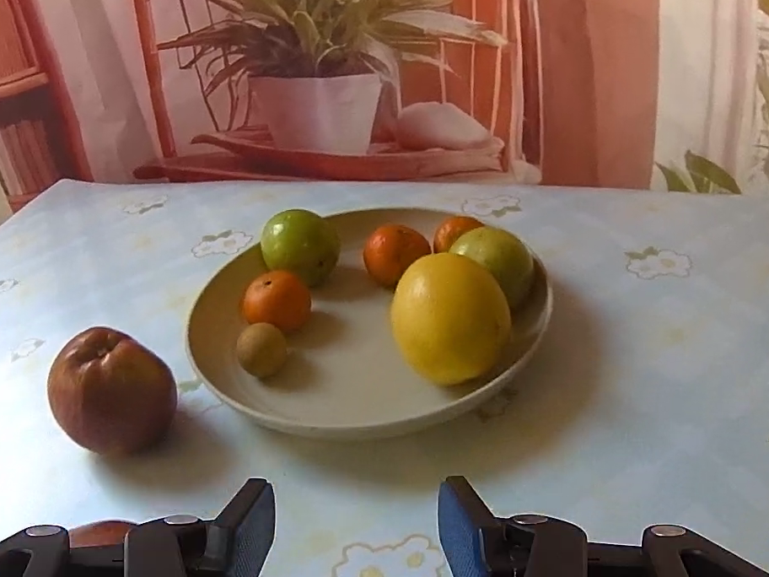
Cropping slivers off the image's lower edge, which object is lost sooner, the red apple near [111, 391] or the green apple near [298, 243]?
The red apple.
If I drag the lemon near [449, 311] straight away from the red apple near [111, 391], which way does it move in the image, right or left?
Right.
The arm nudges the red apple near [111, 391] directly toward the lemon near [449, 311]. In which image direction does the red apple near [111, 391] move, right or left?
Right.
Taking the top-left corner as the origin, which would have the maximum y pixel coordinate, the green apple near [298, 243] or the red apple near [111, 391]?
The red apple.
